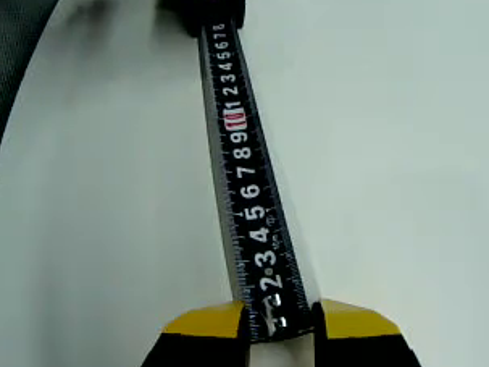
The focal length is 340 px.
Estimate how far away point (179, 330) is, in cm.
8.3
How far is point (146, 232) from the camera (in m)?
0.15
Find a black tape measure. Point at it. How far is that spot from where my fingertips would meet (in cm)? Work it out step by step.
Where the fingertips would meet: pixel (280, 298), depth ≈ 12.5 cm
Black tape measure: pixel (255, 236), depth ≈ 13.0 cm
Forward = object depth - fingertip depth = 13.0 - 12.5 = 0.5 cm
Right of the fingertips ≈ -1.0 cm
Down from the fingertips ≈ -2.5 cm
Total distance = sqrt(forward^2 + right^2 + down^2) = sqrt(0.5^2 + (-1.0)^2 + (-2.5)^2) = 2.7 cm
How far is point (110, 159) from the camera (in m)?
0.17
